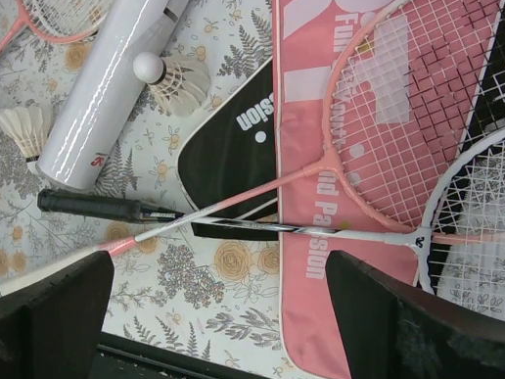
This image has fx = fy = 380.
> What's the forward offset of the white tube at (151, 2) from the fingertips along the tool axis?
Roughly 31.3 cm.
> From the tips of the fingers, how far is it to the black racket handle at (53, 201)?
Estimated at 36.9 cm.
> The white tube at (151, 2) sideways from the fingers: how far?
Probably 6.5 cm left.
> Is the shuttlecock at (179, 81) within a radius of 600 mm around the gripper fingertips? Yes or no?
yes
